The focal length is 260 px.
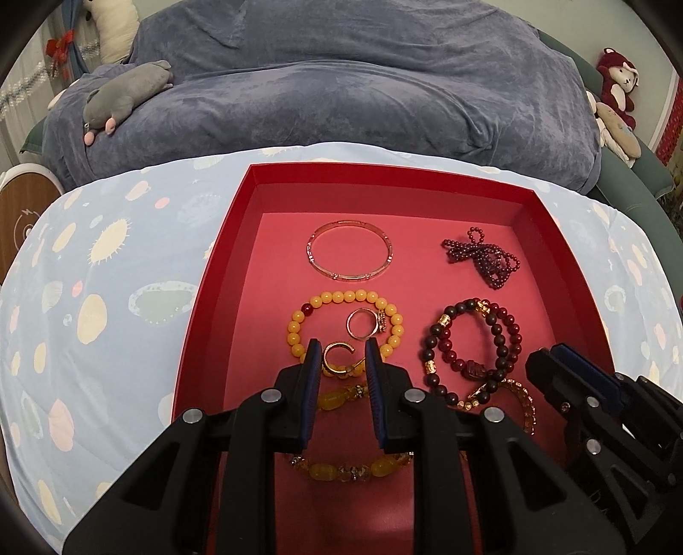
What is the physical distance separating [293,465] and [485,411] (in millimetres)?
101

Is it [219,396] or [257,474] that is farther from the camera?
[219,396]

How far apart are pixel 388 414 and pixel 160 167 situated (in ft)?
1.238

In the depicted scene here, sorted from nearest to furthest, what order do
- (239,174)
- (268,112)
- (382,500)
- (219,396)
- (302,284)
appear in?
(382,500) → (219,396) → (302,284) → (239,174) → (268,112)

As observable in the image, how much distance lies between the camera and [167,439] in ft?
0.175

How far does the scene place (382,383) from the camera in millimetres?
86

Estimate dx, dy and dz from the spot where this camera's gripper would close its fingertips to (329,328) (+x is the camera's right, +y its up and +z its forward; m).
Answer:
(-0.008, 0.004, 0.028)

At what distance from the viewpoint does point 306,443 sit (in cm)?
6.9

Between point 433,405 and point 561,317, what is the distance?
0.159 meters

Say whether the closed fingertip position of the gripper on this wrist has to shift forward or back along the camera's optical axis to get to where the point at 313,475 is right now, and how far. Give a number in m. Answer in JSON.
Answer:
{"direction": "back", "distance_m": 0.025}

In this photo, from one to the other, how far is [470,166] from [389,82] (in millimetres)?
523

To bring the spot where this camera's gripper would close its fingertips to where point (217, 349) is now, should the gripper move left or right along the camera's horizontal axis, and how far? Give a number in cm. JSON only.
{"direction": "left", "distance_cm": 6.8}

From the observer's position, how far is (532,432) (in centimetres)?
11.2

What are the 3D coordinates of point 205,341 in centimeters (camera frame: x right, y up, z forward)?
(-6.8, -3.2, 11.6)

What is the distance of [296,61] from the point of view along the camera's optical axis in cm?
73.6

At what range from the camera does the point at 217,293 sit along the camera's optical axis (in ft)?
0.435

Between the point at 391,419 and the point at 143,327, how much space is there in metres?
0.179

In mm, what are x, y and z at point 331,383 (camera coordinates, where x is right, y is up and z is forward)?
(-6, -60, 139)

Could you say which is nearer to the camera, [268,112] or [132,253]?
[132,253]

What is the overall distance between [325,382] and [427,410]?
8.2cm

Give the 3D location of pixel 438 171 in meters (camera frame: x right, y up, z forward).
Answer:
(0.073, 0.079, 0.177)

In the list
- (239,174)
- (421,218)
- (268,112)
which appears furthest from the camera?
(268,112)

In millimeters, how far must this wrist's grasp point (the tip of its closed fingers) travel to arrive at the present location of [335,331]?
28

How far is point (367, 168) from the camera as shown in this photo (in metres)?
0.178

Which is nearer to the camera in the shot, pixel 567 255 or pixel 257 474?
pixel 257 474

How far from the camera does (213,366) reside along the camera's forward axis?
122 millimetres

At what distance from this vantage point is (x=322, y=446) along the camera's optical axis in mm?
119
